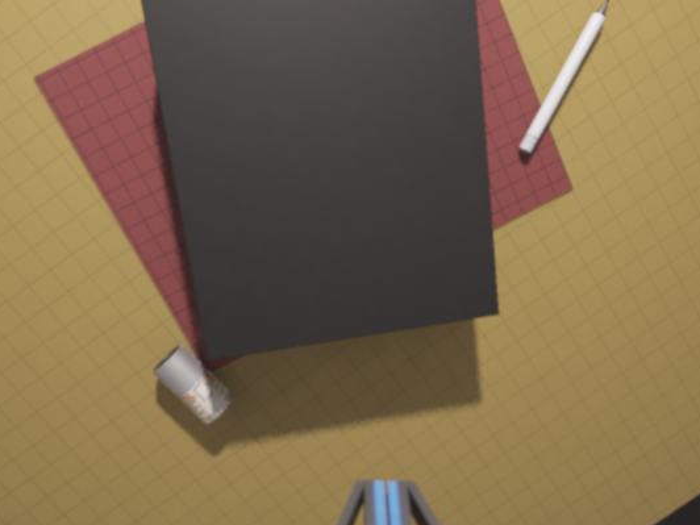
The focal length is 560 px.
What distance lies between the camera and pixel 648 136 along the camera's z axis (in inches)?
15.51

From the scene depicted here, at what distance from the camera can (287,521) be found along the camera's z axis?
0.408 meters

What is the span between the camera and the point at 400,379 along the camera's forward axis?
0.401 m

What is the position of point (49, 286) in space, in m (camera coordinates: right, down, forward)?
(-0.197, 0.016, 0.357)

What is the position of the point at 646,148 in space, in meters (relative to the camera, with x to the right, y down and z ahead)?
(0.206, -0.079, 0.395)

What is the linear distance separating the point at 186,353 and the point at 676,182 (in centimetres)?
36.0

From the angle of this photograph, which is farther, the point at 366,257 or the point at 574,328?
the point at 574,328

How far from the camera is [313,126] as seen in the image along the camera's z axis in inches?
12.04

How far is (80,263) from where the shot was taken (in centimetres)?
35.8

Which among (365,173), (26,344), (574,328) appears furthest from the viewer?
(574,328)

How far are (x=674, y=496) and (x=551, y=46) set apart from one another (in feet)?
1.178

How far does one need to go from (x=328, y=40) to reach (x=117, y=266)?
0.643 feet

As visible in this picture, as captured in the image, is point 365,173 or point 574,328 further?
point 574,328

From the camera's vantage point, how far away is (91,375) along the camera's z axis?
371mm

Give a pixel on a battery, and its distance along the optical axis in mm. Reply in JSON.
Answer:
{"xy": [194, 383], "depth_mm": 354}

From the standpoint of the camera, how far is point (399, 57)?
306mm

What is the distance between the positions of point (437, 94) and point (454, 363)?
192mm

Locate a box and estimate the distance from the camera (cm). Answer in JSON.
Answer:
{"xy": [328, 151], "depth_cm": 30.9}

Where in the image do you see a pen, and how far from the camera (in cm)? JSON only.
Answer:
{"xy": [563, 79], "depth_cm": 37.0}

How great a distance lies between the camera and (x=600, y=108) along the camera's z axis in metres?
0.386
